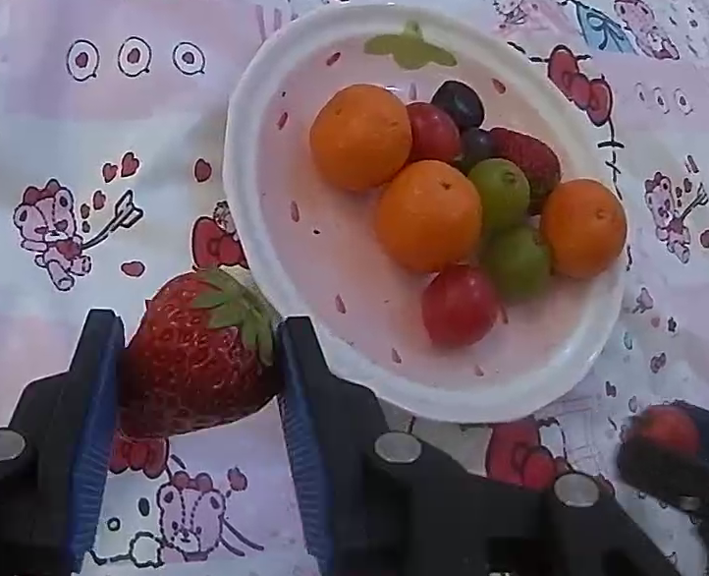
Operator: Find the depth of point (654,92). (Unit: inches)
Robot: 13.6 inches.
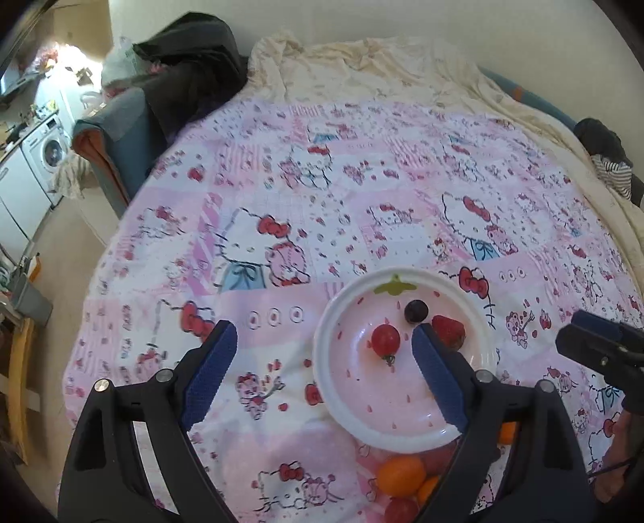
Operator: Find the depth of point (242,332). (Unit: inches)
Robot: 9.2 inches.
